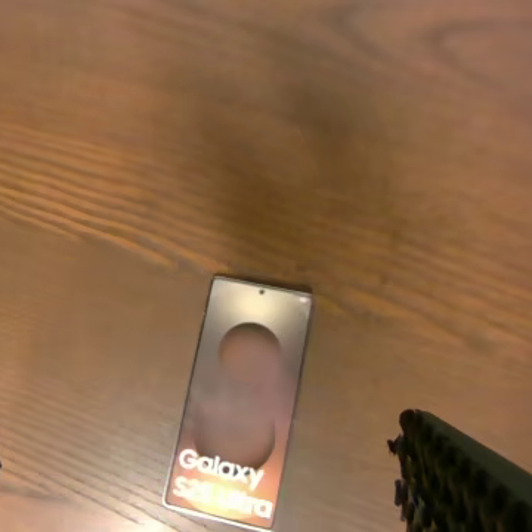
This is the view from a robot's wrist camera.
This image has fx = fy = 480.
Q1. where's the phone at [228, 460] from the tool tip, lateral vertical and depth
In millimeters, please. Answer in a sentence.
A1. For the jaws to reach the phone, they need to travel 14 mm to the right, 193 mm down and 167 mm forward.

